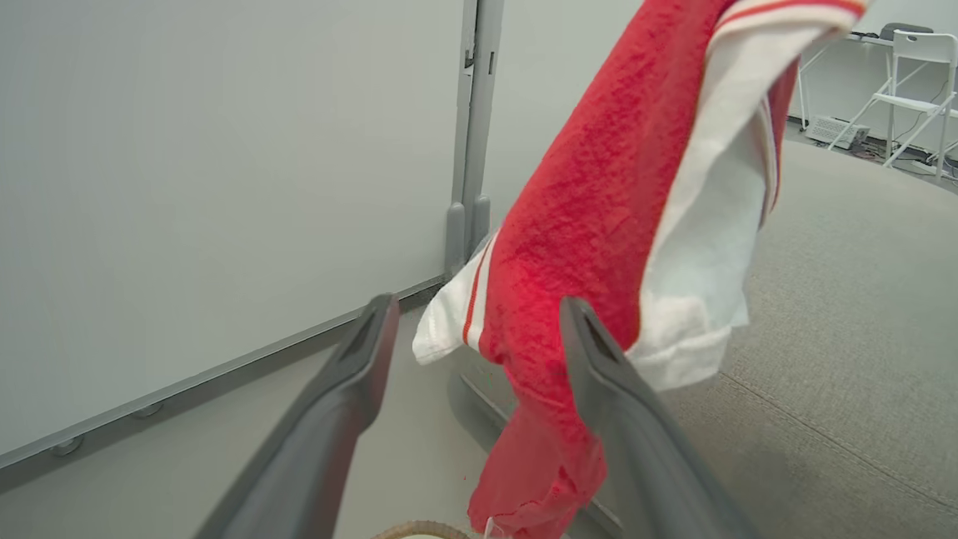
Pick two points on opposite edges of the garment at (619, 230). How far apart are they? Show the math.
Actual size ≈ 9.7 cm
Endpoints: (536, 171), (746, 320)
Apparent size = √((746 - 536)² + (320 - 171)²) = 257 px
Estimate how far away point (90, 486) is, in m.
0.512
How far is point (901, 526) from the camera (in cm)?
26.5
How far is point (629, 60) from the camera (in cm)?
13.9
